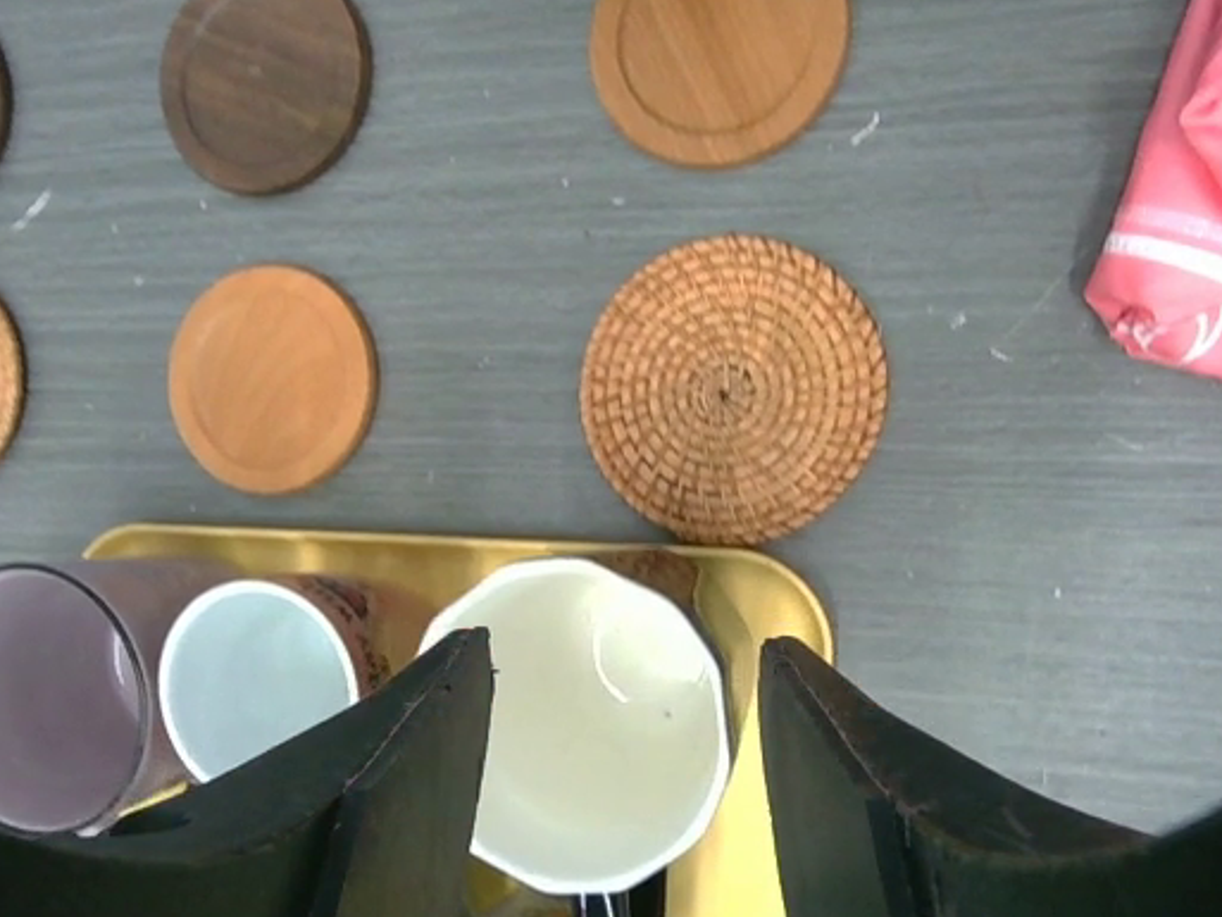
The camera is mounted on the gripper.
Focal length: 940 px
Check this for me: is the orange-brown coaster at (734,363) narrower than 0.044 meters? no
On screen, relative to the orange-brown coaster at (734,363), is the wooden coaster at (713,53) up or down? up
